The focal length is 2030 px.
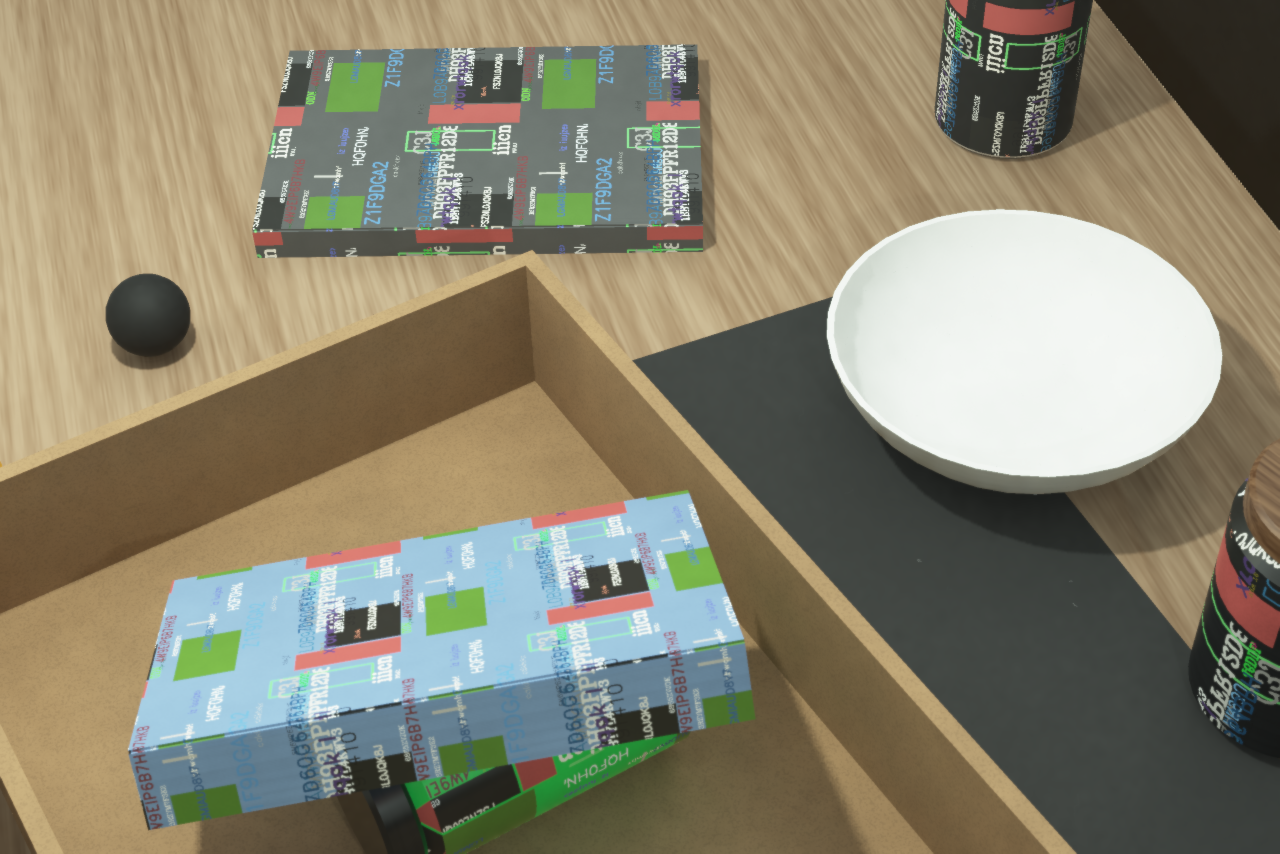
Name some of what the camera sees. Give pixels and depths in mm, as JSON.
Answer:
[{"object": "ball", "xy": [147, 315], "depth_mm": 954}]

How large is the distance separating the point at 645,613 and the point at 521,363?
0.903 feet

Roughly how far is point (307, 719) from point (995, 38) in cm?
54.6

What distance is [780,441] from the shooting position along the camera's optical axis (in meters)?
0.933

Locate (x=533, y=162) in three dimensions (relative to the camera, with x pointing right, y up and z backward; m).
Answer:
(-0.055, 0.137, -1.053)

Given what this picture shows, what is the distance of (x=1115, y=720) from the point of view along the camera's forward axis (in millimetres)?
820

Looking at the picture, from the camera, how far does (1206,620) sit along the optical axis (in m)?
0.798

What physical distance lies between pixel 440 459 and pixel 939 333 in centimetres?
24.5

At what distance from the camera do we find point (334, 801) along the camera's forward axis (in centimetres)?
79.7

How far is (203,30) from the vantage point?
1.174 meters

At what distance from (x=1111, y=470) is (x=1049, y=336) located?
13.2 cm

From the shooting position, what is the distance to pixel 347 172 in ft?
3.447

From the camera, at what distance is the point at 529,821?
0.788m

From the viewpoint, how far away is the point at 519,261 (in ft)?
2.989

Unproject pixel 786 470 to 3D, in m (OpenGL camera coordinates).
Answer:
(0.066, -0.020, -0.921)

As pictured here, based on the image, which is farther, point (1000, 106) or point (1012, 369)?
point (1000, 106)

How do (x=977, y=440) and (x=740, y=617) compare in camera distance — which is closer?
(x=740, y=617)
